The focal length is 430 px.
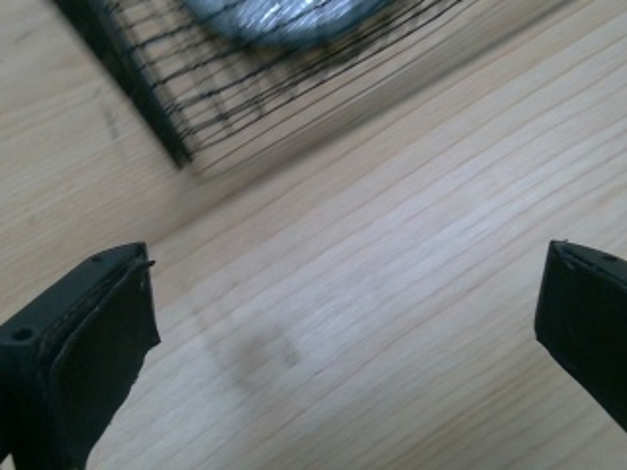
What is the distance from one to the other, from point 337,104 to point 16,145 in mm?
148

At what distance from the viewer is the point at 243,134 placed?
177 millimetres

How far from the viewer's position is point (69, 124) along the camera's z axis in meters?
0.19

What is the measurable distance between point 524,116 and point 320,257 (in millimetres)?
96

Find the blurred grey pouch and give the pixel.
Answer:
(285, 16)

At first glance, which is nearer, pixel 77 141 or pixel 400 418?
pixel 400 418

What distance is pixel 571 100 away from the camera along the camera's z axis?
16.5 centimetres

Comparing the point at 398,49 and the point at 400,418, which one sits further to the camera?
the point at 398,49

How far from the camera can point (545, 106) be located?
165 millimetres

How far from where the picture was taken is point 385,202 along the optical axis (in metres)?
0.16

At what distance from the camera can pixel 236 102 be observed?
18.5 cm

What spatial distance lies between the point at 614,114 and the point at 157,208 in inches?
7.02

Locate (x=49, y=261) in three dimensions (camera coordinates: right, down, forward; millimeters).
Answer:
(-106, 11, 166)

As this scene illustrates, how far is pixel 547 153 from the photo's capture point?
0.521ft

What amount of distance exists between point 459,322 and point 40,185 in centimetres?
18.0

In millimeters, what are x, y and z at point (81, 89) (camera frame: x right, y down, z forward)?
(-110, -69, 196)

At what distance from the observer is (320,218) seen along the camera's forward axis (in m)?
0.16
